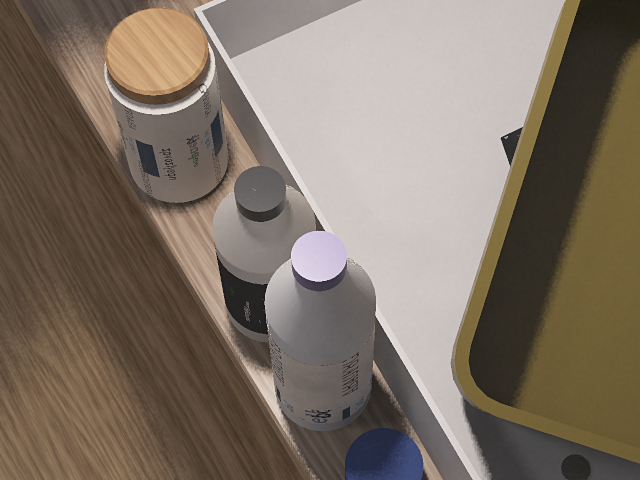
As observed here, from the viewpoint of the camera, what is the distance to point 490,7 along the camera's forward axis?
107.3 cm

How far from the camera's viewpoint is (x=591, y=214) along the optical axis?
90.7 cm

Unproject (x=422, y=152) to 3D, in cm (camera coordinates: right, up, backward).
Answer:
(7.3, 6.2, -101.9)

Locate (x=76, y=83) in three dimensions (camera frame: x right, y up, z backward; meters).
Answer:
(-0.178, 0.115, -1.052)

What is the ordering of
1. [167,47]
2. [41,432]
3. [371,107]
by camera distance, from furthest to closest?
1. [41,432]
2. [371,107]
3. [167,47]

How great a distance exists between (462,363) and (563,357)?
0.345ft

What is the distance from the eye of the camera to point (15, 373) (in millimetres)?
1635

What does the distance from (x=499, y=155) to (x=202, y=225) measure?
0.707 ft

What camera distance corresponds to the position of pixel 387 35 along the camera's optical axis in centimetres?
106.3

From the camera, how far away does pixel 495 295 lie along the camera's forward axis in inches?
35.66

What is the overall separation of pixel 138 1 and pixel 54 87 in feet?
2.444

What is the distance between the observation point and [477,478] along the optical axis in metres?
0.841

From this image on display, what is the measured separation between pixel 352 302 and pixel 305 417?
14.4 centimetres

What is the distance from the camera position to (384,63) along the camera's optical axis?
1052 mm

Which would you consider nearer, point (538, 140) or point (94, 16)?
point (538, 140)

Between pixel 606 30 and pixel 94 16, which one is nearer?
pixel 606 30

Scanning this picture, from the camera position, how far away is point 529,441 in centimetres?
92.6

